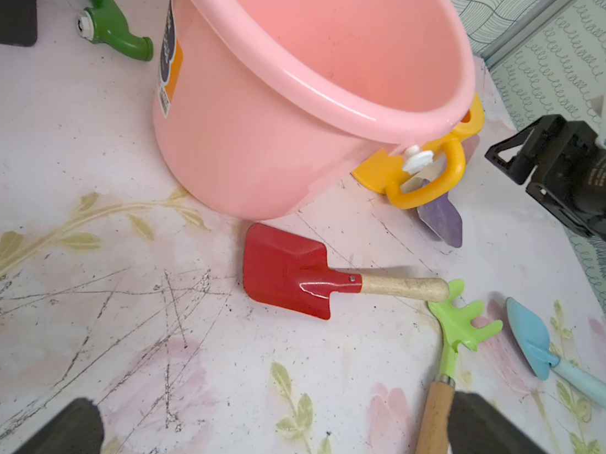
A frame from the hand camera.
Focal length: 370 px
(1) What's the spacing between the jaw tips and the bucket seen at <350, 35>, in inches?
Solution: 12.4 inches
